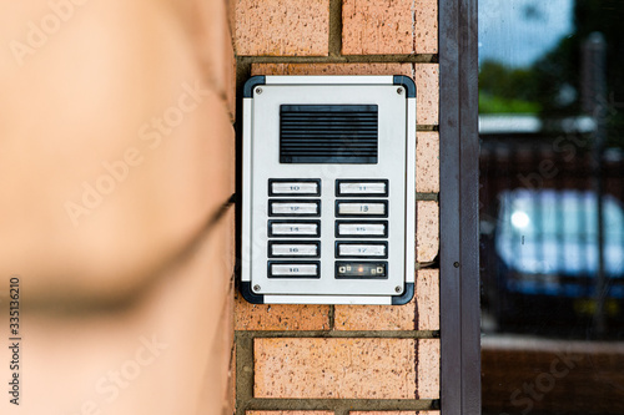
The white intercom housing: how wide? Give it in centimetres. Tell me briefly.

I'd put it at 20.8 cm.

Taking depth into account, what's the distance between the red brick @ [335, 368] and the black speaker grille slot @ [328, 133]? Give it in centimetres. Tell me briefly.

Estimated: 29.8 cm.

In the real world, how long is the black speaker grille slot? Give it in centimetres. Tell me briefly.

Probably 12.0 cm.

